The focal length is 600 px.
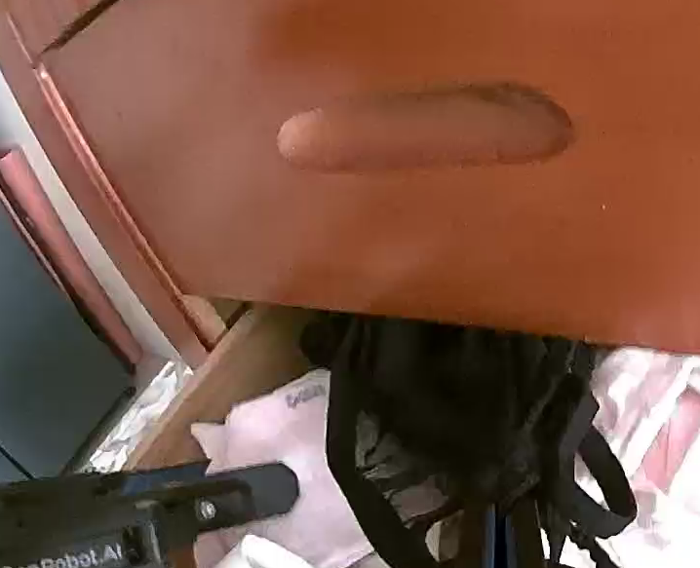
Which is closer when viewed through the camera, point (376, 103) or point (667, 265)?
point (667, 265)

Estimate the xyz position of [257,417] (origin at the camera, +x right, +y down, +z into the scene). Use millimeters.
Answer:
(-39, 53, 240)

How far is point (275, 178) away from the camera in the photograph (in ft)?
0.665

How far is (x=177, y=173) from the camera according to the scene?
0.785 ft

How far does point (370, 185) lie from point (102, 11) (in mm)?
126

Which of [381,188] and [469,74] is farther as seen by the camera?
[381,188]

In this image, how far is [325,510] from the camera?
21.8cm

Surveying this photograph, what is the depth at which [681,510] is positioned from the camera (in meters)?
0.140

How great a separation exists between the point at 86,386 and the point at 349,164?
5.236ft

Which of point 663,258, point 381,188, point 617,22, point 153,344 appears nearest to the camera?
point 617,22

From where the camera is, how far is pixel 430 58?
135 millimetres

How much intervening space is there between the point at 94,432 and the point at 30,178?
71.5 cm

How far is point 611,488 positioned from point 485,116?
10.8 centimetres

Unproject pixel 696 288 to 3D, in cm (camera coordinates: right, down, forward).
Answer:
(8.4, 0.0, 12.9)

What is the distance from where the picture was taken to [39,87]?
0.829 ft

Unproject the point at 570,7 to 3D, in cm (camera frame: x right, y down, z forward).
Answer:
(4.1, -5.7, 10.6)

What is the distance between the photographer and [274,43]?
0.161 m

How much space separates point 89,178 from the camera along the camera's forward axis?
0.282 meters

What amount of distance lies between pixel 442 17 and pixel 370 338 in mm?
127

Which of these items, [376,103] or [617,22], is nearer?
[617,22]

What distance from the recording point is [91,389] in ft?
5.148

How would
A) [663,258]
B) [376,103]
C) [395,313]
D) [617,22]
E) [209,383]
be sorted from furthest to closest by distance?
[209,383], [395,313], [376,103], [663,258], [617,22]
